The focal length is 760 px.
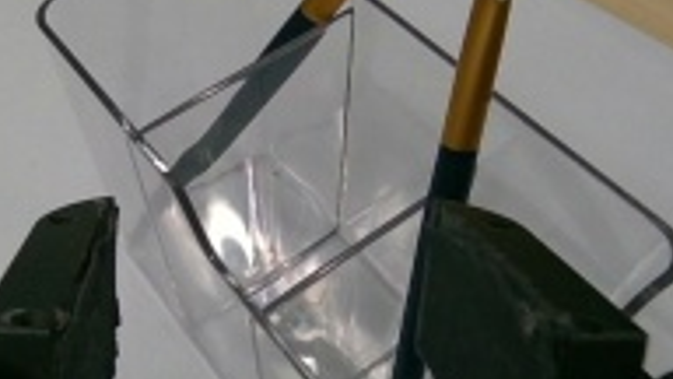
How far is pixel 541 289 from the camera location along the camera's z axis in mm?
80

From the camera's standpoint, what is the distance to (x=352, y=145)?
212 millimetres

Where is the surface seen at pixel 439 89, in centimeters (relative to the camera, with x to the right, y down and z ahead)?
(2.1, -2.1, 16.7)

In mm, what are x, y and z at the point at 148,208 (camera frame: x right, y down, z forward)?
(-44, 5, 176)

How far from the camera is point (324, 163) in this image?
220 millimetres

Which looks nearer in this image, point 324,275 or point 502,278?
point 502,278

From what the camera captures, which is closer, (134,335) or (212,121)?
(212,121)

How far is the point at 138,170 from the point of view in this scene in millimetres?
158

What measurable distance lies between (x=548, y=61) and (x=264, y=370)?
7.44 inches

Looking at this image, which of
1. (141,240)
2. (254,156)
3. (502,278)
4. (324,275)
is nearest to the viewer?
(502,278)

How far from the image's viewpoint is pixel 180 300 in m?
0.214

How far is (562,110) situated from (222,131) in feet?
0.510

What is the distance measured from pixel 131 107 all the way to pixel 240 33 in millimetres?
37

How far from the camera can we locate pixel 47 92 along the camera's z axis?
284 mm

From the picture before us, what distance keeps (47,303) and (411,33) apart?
0.110 metres

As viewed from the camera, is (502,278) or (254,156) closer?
(502,278)

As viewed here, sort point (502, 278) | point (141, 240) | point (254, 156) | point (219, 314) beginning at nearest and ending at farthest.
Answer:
point (502, 278), point (219, 314), point (254, 156), point (141, 240)

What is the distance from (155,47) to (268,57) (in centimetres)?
4.4

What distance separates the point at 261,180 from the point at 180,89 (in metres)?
0.036

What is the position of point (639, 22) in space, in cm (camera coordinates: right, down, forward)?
(12.3, -6.9, 34.5)

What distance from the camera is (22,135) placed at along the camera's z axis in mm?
272

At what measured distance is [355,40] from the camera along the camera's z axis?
18.1 centimetres

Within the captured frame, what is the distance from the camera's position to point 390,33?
168mm
